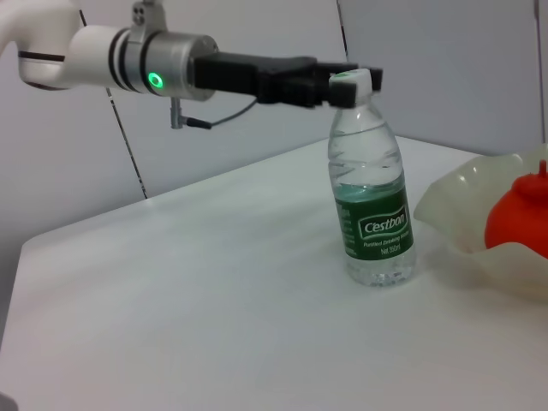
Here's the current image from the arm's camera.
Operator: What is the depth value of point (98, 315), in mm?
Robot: Approx. 518 mm
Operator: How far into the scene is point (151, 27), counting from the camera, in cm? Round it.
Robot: Approx. 43 cm
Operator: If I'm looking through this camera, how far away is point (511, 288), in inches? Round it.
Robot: Approx. 16 in
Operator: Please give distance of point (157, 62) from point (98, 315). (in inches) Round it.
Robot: Approx. 10 in
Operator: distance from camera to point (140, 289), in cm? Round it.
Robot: Approx. 55 cm
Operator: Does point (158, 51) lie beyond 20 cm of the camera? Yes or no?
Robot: Yes
